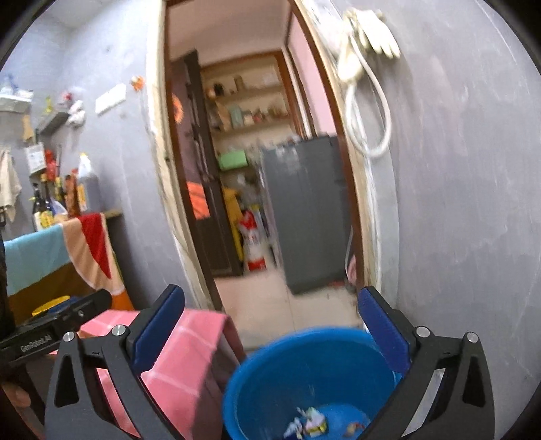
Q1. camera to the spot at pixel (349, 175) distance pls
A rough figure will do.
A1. 77 cm

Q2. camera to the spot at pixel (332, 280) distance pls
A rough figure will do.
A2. 118 cm

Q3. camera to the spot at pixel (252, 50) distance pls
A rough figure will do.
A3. 157 cm

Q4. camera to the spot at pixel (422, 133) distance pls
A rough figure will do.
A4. 44 cm

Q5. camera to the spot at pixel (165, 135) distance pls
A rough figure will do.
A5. 66 cm

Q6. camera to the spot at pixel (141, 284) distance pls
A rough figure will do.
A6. 74 cm

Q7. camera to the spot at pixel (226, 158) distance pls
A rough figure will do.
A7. 174 cm

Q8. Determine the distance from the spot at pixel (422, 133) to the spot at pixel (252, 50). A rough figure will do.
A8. 201 cm

